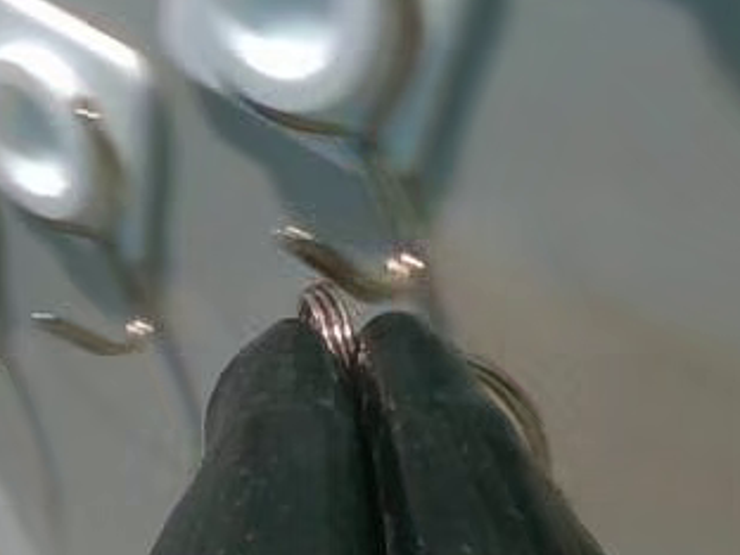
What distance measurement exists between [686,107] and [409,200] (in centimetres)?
3.6

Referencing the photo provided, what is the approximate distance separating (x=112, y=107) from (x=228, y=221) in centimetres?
2.5

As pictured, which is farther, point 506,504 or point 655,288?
point 655,288

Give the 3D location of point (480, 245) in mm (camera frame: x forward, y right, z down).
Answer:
(121, 13, -4)

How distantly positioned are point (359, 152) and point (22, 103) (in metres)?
0.064

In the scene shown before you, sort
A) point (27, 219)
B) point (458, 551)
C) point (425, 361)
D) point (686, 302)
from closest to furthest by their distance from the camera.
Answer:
point (458, 551) → point (425, 361) → point (686, 302) → point (27, 219)

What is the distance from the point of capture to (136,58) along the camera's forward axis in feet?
0.456

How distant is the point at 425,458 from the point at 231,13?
0.067m

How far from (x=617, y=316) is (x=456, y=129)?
29 mm

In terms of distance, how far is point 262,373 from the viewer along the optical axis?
0.283 ft

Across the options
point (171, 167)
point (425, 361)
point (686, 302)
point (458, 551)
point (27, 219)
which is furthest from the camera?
point (27, 219)

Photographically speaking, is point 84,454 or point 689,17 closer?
point 689,17

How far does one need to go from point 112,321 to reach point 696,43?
114mm

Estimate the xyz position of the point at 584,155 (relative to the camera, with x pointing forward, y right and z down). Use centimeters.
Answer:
(10.8, 2.3, -1.3)

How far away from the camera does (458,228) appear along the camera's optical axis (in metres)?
0.121

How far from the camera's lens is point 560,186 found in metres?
0.111

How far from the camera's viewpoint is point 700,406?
0.374 ft

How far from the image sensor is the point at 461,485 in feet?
0.228

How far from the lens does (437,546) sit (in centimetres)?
6.5

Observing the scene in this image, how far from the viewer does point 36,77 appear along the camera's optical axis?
5.69 inches

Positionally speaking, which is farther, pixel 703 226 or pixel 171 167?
pixel 171 167

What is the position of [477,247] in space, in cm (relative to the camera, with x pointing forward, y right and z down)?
(12.1, 1.3, -0.4)

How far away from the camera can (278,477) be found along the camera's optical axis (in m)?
0.069
